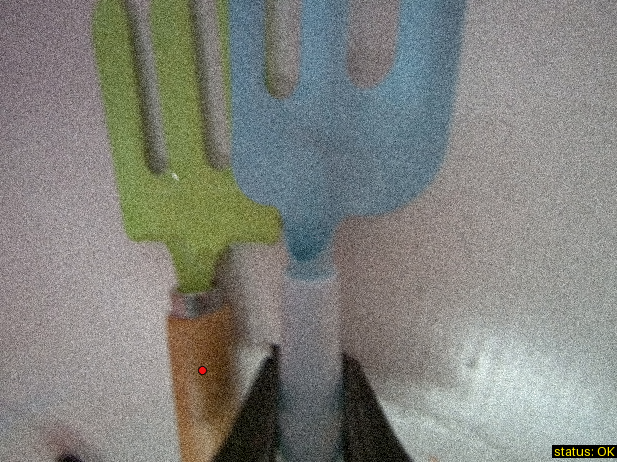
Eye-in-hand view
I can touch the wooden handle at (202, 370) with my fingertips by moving 37 mm left, 5 mm up and 2 mm back.
